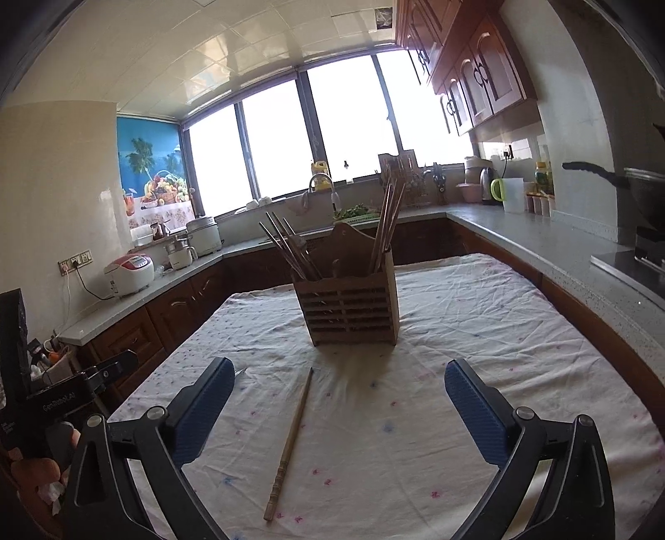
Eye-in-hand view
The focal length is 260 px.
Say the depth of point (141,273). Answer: Estimated at 1102mm.
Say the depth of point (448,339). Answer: Estimated at 353mm.
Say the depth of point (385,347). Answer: Estimated at 377mm.
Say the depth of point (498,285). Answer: Estimated at 458mm.
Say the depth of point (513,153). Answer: Estimated at 1152mm.
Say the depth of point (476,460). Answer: Estimated at 165mm.
